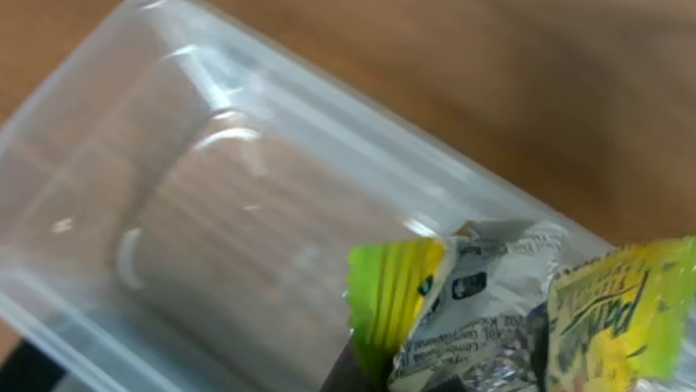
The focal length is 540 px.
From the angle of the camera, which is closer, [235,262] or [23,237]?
[23,237]

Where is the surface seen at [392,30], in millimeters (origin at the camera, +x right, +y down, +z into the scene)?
(28, -101, 323)

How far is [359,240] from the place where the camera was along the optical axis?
0.954 feet

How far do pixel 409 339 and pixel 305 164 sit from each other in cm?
22.8

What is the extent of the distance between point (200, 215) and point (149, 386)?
0.11 m

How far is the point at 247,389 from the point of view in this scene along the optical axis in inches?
10.75

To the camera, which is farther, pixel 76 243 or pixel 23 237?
pixel 76 243

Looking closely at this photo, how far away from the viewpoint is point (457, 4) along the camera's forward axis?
0.33 metres

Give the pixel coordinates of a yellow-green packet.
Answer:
[612,331]

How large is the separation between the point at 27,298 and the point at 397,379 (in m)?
0.18

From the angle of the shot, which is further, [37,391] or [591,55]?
[591,55]

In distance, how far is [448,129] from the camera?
30.5 centimetres

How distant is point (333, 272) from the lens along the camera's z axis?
0.29m

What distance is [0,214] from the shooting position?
21.8 cm

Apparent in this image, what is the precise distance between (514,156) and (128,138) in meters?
0.20

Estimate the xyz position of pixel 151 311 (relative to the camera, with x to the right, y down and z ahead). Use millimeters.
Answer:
(-99, 59, 286)

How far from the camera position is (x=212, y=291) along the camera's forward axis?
0.942ft

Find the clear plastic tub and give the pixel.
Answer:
(108,199)

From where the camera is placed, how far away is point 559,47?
31.5 centimetres
